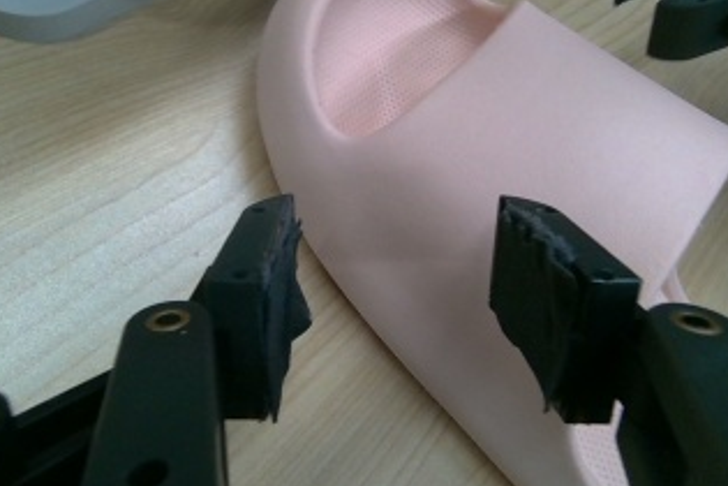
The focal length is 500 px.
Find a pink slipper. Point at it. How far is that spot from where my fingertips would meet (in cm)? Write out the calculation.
Where the fingertips would meet: pixel (392, 257), depth ≈ 11.2 cm
Pink slipper: pixel (442, 105), depth ≈ 13.5 cm
Forward = object depth - fingertip depth = 13.5 - 11.2 = 2.3 cm
Right of the fingertips ≈ 1.6 cm
Down from the fingertips ≈ -4.0 cm
Total distance = sqrt(forward^2 + right^2 + down^2) = sqrt(2.3^2 + 1.6^2 + (-4.0)^2) = 4.9 cm
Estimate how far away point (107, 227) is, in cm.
14.2
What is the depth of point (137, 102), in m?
0.157
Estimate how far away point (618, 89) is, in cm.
13.7
